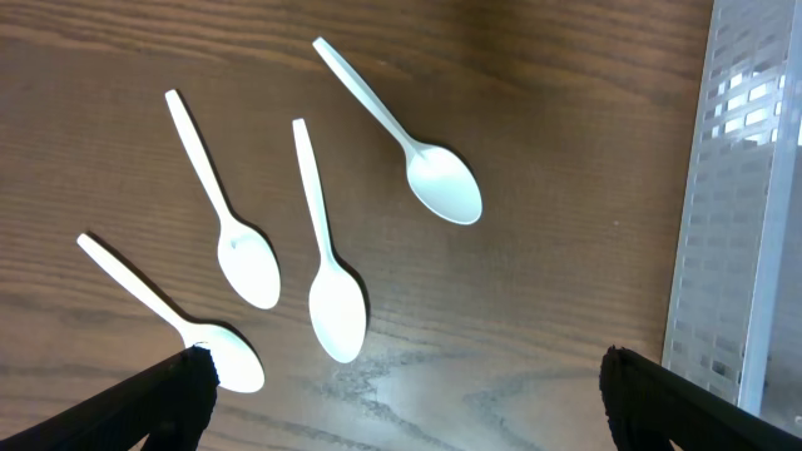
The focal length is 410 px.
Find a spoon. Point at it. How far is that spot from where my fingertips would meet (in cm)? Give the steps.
Where the fingertips would meet: pixel (400, 370), depth: about 9.5 cm
Spoon: pixel (248, 264), depth: about 28.3 cm
Forward = object depth - fingertip depth = 28.3 - 9.5 = 18.8 cm
Right of the fingertips: about -10.7 cm
Down from the fingertips: about -0.7 cm
Total distance = sqrt(forward^2 + right^2 + down^2) = sqrt(18.8^2 + (-10.7)^2 + (-0.7)^2) = 21.6 cm
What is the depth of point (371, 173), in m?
0.281
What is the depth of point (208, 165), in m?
0.286
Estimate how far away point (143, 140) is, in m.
0.290
